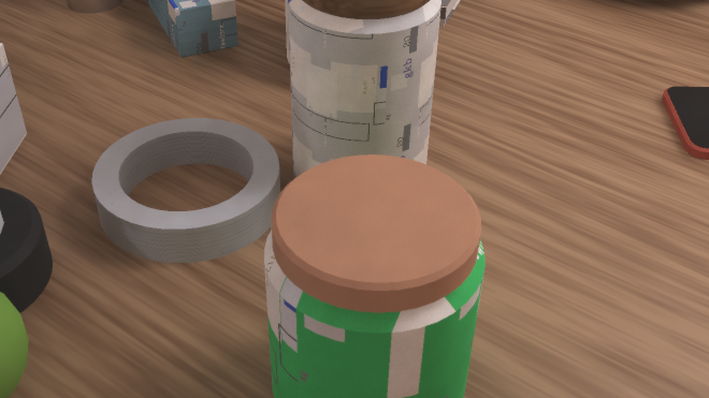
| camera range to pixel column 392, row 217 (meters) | 0.33 |
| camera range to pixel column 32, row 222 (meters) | 0.43 |
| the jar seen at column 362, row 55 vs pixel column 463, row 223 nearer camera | pixel column 463, row 223 |
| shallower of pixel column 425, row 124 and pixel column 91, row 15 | pixel column 425, row 124 |
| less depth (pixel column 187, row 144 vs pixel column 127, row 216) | pixel column 127, row 216 |
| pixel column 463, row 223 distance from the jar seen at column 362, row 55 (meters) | 0.13 |
